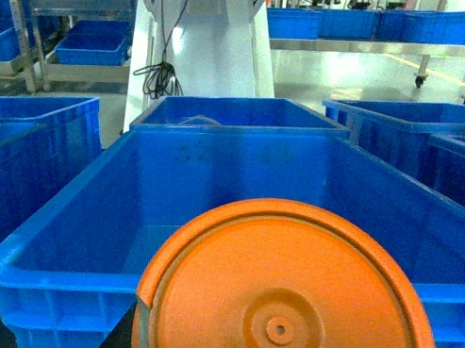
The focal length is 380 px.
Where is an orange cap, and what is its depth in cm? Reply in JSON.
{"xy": [279, 322], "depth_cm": 6.1}
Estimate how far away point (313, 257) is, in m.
0.063
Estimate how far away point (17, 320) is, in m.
0.198
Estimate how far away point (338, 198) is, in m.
0.548
